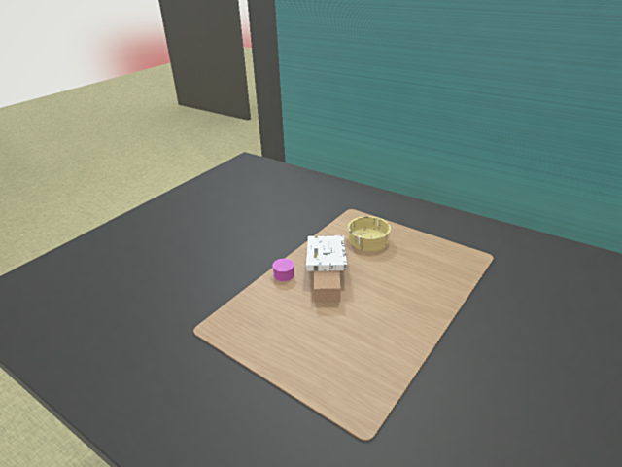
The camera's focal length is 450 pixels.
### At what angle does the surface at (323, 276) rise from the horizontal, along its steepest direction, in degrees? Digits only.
0

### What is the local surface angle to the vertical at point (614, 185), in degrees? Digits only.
0

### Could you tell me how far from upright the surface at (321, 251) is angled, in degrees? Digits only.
77

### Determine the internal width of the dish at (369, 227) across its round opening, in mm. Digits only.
72

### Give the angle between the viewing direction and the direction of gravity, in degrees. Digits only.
57

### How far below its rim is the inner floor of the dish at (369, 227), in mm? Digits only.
22

